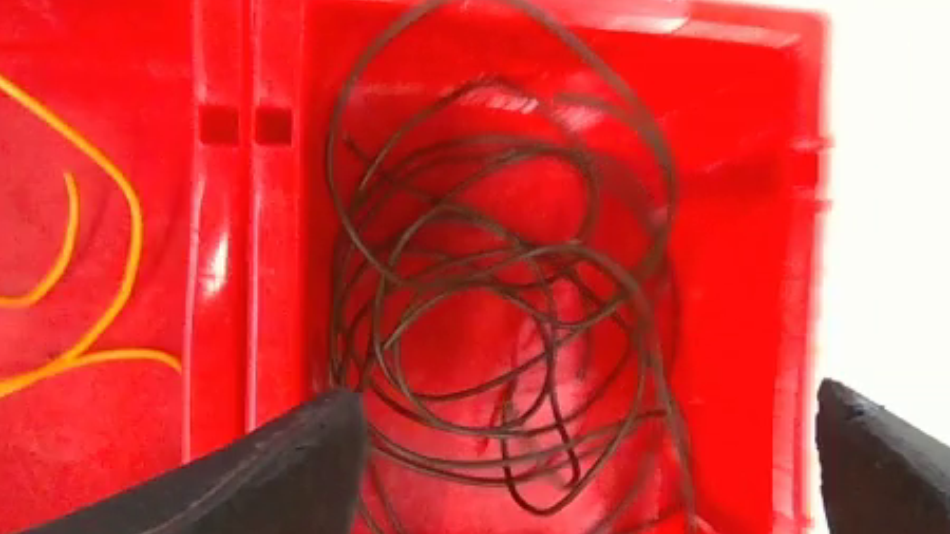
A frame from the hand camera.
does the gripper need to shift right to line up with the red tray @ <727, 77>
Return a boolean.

True

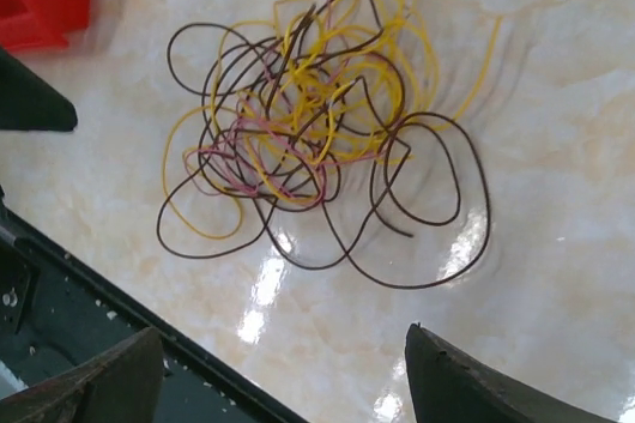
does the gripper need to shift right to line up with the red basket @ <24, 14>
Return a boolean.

False

